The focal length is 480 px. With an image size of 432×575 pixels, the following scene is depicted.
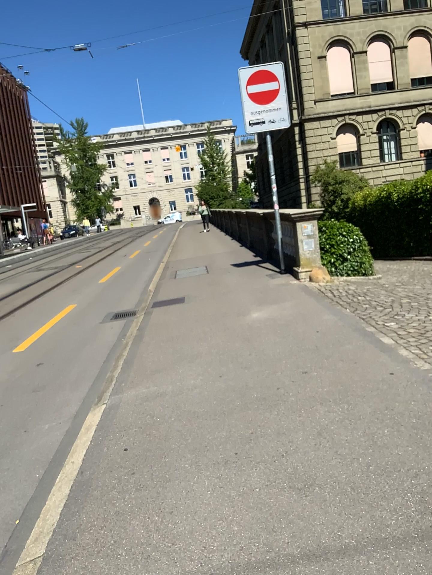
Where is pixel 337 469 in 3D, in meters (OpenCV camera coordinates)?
(0.61, 0.92, 2.42)

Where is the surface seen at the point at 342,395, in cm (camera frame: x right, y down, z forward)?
(84, 73, 323)

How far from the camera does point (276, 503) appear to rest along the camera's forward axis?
2234mm

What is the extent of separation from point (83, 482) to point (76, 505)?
0.68 feet

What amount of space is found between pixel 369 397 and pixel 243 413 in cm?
83

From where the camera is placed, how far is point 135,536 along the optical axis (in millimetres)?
2166

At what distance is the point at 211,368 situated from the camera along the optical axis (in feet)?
13.5

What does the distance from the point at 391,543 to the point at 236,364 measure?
235 cm

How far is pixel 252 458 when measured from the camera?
2.65m

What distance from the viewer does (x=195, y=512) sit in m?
2.27

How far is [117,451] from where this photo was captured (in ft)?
9.76

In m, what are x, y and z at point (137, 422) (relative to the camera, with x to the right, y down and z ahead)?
(-0.55, 0.94, 3.32)

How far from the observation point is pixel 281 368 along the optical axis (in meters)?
3.89

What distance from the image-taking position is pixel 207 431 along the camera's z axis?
3.06 meters

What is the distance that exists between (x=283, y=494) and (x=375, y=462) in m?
0.51

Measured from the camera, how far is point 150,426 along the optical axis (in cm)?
323
